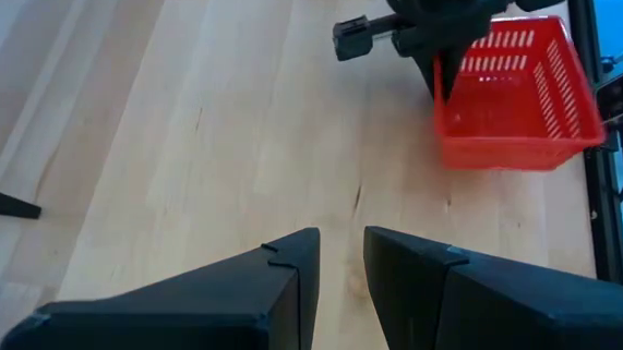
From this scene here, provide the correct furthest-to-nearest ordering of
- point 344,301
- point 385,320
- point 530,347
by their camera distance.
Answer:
point 344,301
point 385,320
point 530,347

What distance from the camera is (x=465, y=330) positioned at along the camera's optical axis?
4.8 cm

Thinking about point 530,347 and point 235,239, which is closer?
point 530,347

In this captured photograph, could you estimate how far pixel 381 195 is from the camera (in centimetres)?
35.0

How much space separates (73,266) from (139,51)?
22.7 cm

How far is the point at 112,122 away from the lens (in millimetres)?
344

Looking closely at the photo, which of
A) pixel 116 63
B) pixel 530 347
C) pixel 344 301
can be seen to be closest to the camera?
pixel 530 347

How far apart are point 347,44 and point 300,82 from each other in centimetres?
7.5

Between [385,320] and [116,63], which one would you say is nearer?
[385,320]

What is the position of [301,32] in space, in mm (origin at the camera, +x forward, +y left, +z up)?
(410, 12, 164)

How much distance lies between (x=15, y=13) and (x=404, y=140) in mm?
439

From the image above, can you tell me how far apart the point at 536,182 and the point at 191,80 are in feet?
1.26

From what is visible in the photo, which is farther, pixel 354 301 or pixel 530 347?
pixel 354 301

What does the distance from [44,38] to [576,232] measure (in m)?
0.59

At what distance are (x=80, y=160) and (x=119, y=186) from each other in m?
0.05

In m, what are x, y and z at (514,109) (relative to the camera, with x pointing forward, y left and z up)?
(0.370, -0.211, 0.068)

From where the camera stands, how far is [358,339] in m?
0.30

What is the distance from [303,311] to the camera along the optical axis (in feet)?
0.20

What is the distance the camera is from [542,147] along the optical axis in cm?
28.8

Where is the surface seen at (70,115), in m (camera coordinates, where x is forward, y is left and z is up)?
(0.342, 0.237, 0.059)

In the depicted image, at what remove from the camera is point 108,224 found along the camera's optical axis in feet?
1.01

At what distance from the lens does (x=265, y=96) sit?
0.37m

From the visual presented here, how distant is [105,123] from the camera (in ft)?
1.12
